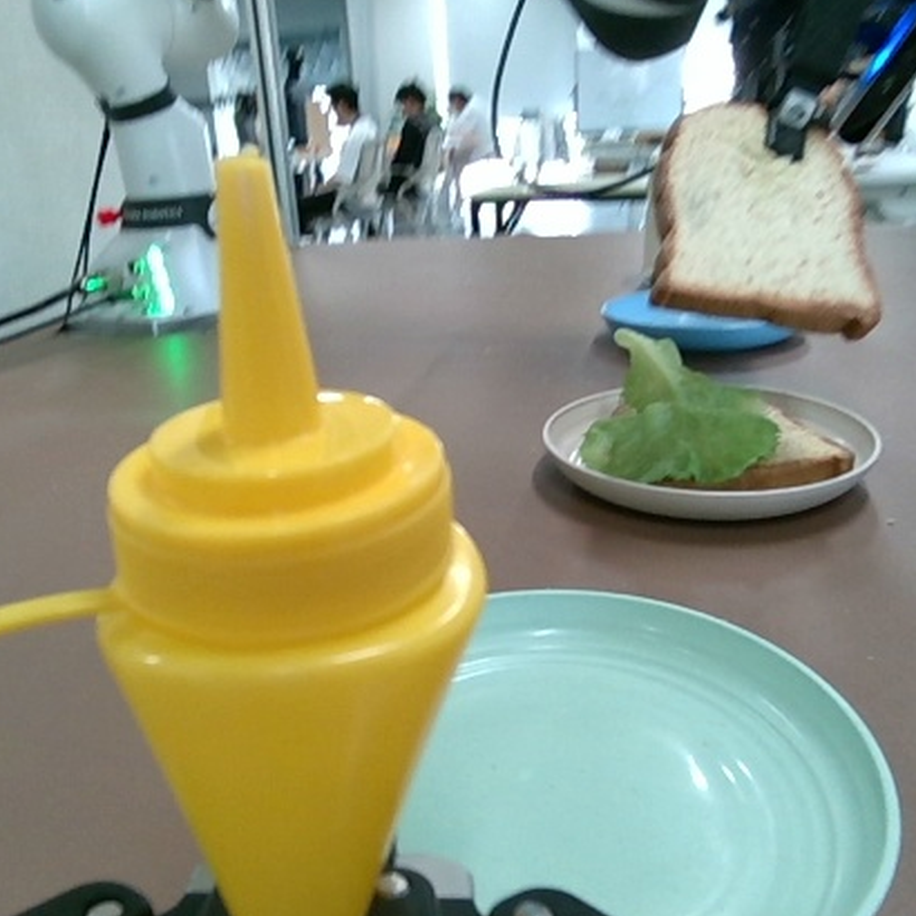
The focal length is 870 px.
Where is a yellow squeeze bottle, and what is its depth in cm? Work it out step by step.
Position in the image: (300, 584)
Edge pixels: (114, 545), (454, 663)
Size in the image = √((454 - 114)² + (663 - 545)²) = 360 px
Physical size ≈ 3.8 cm
Depth = focal length · physical size / size in the image = 870 · 3.8 / 360 = 9.2 cm
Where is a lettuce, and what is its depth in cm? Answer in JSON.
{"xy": [693, 427], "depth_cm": 49.7}
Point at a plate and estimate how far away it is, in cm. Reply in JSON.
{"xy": [633, 756], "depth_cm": 30.1}
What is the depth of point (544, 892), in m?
0.11
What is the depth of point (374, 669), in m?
0.09
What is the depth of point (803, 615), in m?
0.39
